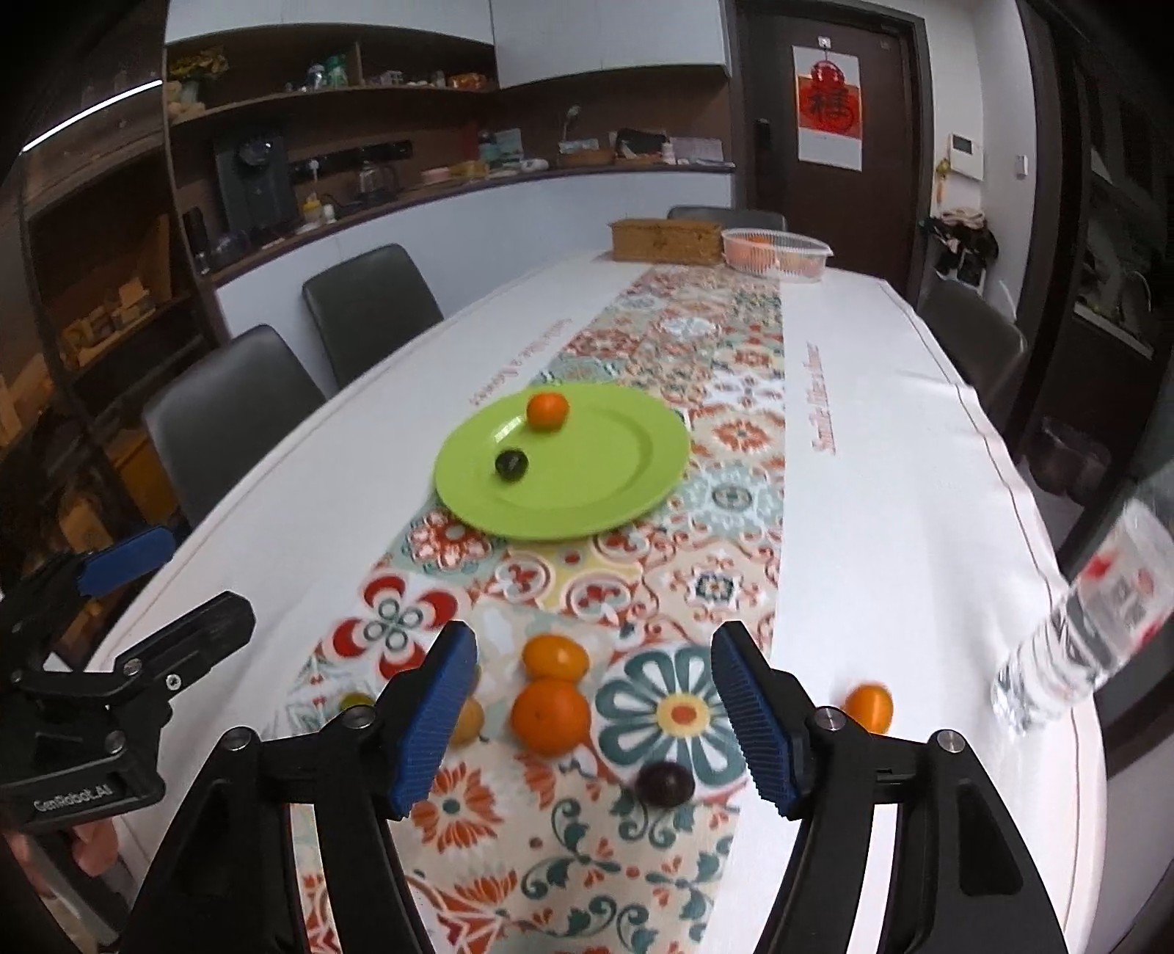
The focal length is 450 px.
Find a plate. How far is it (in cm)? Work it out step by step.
Location: (617, 455)
Opposite edges: (436, 461), (686, 461)
Span in the image = 686 - 436 = 250 px
Physical span ≈ 21.2 cm
Distance = focal length · physical span / span in the image = 450 · 21.2 / 250 = 38.2 cm
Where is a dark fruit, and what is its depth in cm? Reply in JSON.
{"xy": [662, 783], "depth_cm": 17.9}
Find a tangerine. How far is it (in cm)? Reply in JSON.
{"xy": [548, 409], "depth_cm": 39.6}
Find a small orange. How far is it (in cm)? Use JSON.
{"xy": [552, 713], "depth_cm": 19.9}
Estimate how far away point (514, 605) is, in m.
0.286
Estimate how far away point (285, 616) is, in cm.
28.7
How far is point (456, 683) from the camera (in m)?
0.099
